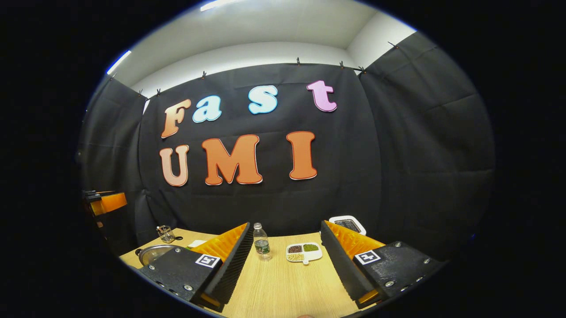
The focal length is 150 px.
### distance camera the spot at pixel (331, 160)
(Unit: inches) A rough figure will do. Digits only.
32

### How far does the spot at pixel (326, 142) sit from the spot at pixel (331, 160) (inches)? A rough figure will do. Digits only.
5

### Can you estimate how far the spot at pixel (268, 158) is from the spot at pixel (239, 133) (inches)? A rough figure will do. Digits only.
9

